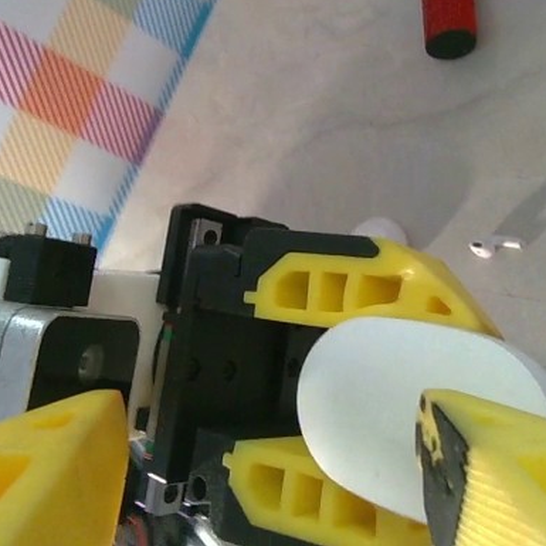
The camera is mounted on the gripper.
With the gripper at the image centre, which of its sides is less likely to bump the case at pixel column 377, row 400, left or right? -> left
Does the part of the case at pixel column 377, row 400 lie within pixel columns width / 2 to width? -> yes
